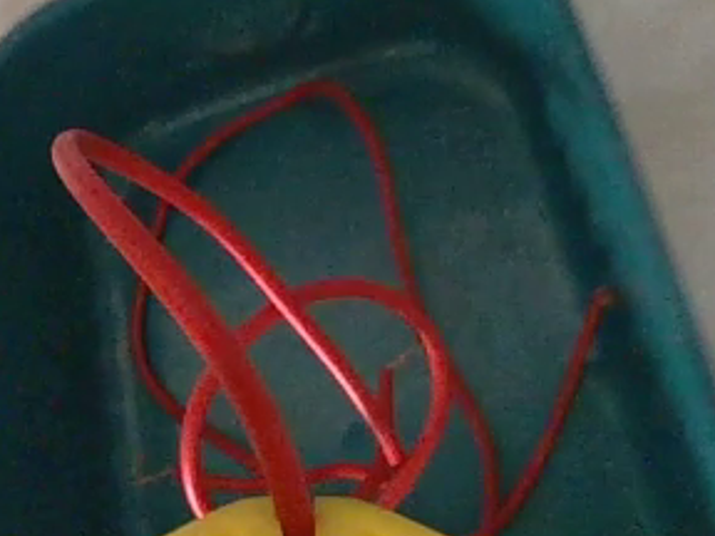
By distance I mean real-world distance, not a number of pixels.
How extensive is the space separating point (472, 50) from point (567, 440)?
11.0cm

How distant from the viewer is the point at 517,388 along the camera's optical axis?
26.1cm

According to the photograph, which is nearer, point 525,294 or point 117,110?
point 525,294

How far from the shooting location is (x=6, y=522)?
22.8 cm

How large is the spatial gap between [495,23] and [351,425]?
115 mm

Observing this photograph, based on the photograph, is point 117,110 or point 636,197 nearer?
point 636,197

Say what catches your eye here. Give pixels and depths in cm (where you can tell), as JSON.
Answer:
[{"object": "teal tray", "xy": [659, 299], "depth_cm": 20.1}, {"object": "red cable", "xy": [234, 299]}]

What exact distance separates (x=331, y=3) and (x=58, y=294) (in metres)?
0.11

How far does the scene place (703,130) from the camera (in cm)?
27.1

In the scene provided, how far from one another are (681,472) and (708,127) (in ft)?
0.33

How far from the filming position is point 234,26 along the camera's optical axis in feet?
0.89

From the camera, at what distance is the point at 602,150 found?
210 mm

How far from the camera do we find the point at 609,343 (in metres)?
0.25

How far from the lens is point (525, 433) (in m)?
0.26

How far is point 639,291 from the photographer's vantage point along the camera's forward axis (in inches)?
8.46

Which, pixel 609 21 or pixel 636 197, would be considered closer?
pixel 636 197

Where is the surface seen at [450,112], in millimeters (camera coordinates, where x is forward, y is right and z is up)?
(282, 27, 45)

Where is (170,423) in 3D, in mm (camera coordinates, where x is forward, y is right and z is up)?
(279, -54, -44)
